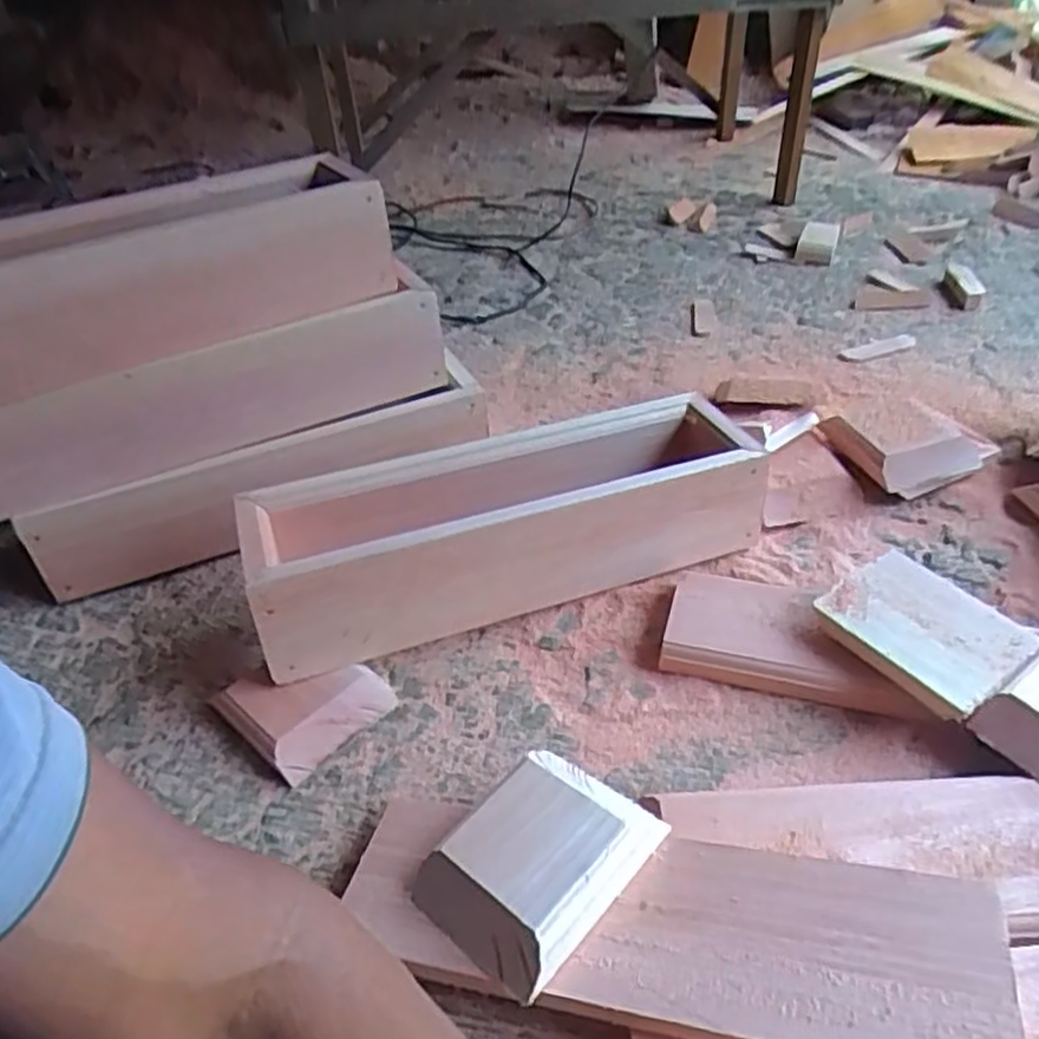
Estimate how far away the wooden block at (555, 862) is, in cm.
51.0
